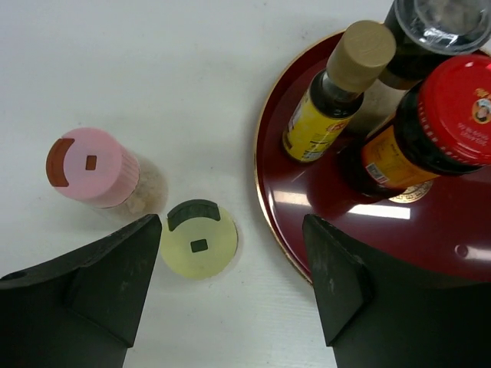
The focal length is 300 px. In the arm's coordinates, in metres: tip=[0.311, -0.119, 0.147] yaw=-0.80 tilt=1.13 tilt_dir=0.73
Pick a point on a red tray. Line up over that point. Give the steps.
Red tray: pixel (439, 233)
Going straight down, the gripper lands at: (228, 228)
Error right in the image ≈ 0.209 m
Error up in the image ≈ 0.005 m
Image right, in the arm's axes = (cos(yaw), sin(yaw)) = (cos(-0.80), sin(-0.80)) = (0.697, -0.717)
Image up, in the arm's axes = (-sin(yaw), cos(yaw)) = (0.717, 0.697)
Move = error right × image right + error up × image up = 0.209 × (0.697, -0.717) + 0.005 × (0.717, 0.697) = (0.149, -0.146) m
New position = tip + move = (0.311, -0.119) + (0.149, -0.146) = (0.460, -0.265) m
Length of the move = √(0.149² + (-0.146)²) = 0.209 m
Lined up to begin with (within 0.02 m)? 0.209 ≥ 0.02, so no
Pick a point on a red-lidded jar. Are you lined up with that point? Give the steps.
Red-lidded jar: pixel (437, 134)
Going straight down, the gripper lands at: (228, 228)
Error right in the image ≈ 0.115 m
Error up in the image ≈ 0.048 m
Image right, in the arm's axes = (cos(yaw), sin(yaw)) = (cos(-0.80), sin(-0.80)) = (0.697, -0.717)
Image up, in the arm's axes = (-sin(yaw), cos(yaw)) = (0.717, 0.697)
Move = error right × image right + error up × image up = 0.115 × (0.697, -0.717) + 0.048 × (0.717, 0.697) = (0.115, -0.049) m
New position = tip + move = (0.311, -0.119) + (0.115, -0.049) = (0.426, -0.168) m
Length of the move = √(0.115² + (-0.049)²) = 0.125 m
Lined up (within 0.02 m)? 0.125 ≥ 0.02, so no
